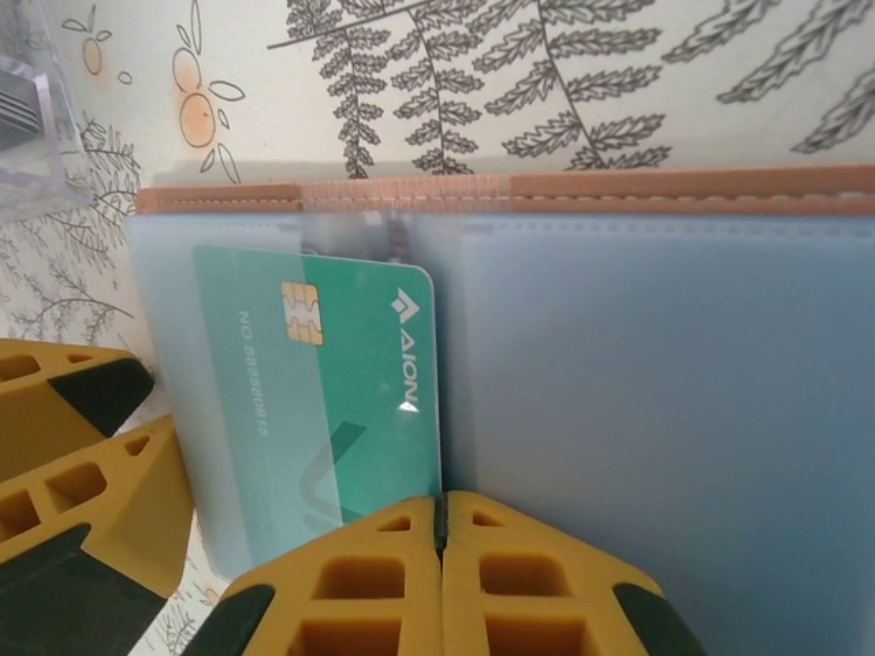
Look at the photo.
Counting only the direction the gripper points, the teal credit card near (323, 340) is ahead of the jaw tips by 14 mm.
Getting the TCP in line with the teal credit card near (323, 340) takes 21 mm left and 29 mm up.
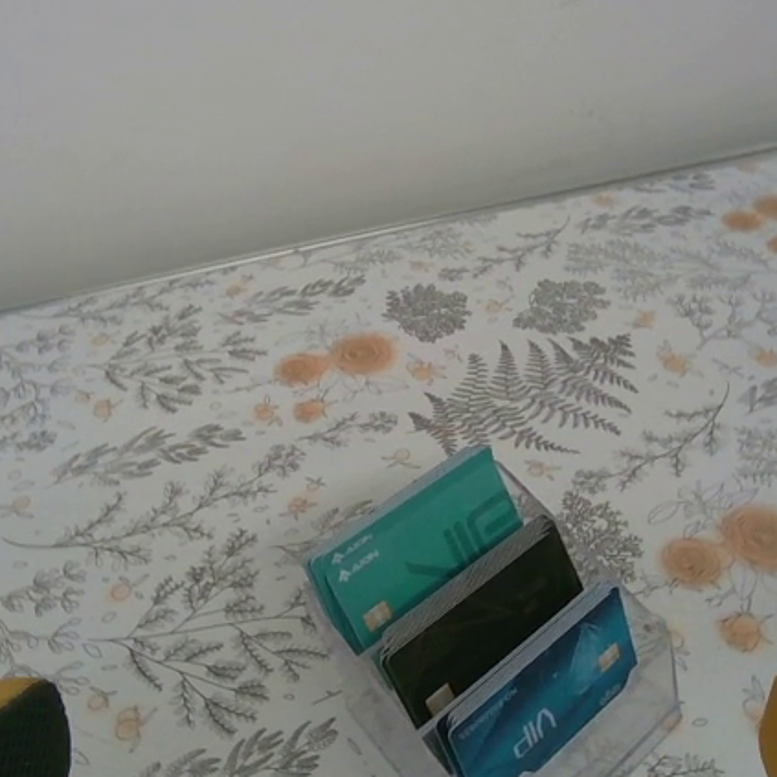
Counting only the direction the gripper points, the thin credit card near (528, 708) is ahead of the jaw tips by 129 mm.
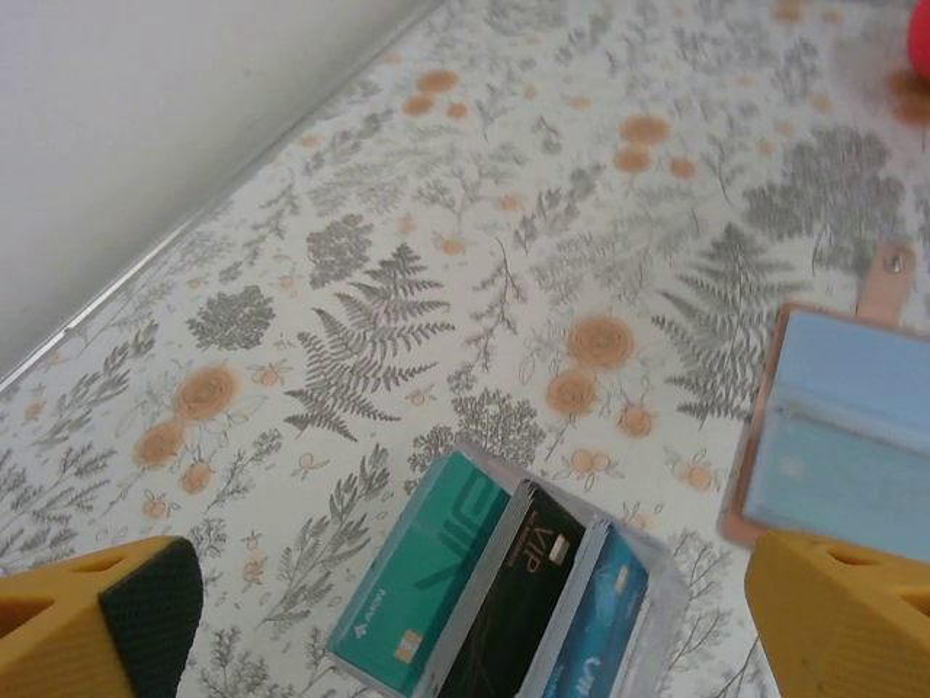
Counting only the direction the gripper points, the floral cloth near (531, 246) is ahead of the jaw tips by 330 mm.
